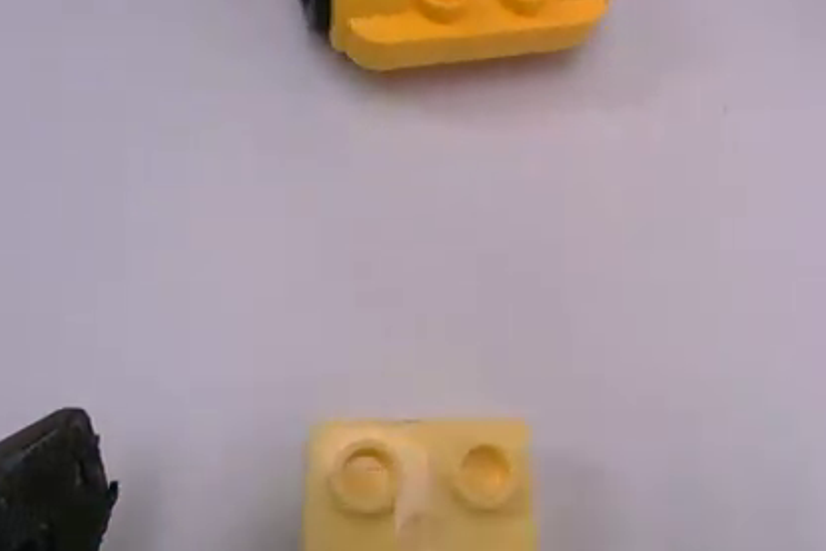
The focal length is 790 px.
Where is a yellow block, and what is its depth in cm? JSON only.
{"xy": [421, 544], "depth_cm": 10.5}
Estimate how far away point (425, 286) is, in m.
0.143
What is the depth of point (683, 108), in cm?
17.3
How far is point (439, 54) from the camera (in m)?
0.149
